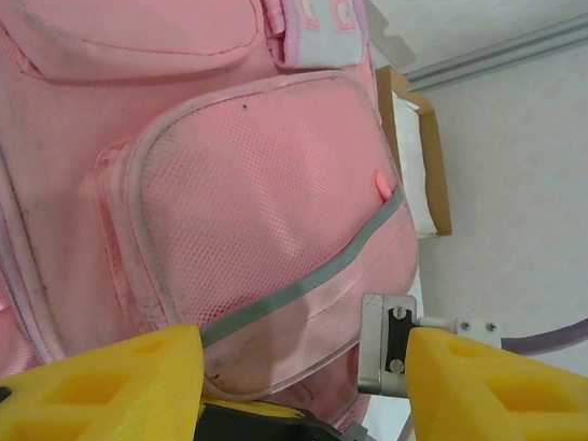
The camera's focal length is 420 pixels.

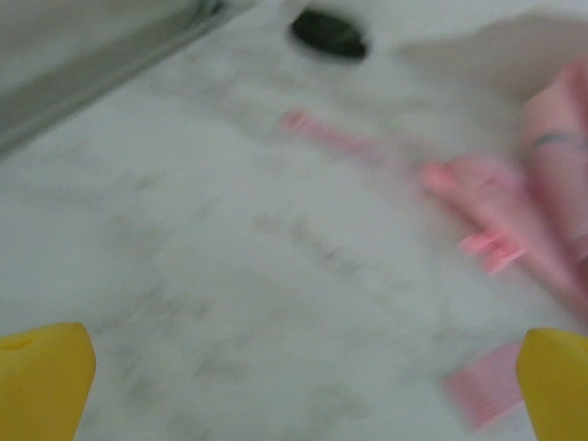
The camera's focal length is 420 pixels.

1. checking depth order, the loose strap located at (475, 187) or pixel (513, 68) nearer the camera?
the loose strap located at (475, 187)
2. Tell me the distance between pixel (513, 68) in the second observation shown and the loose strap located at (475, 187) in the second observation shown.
about 245 mm
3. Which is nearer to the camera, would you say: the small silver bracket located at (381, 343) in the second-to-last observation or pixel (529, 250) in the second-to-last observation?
the small silver bracket located at (381, 343) in the second-to-last observation
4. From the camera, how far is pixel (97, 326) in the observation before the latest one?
about 144 mm
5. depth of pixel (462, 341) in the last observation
about 218 mm
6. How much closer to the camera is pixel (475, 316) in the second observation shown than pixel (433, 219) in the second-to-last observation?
452 mm
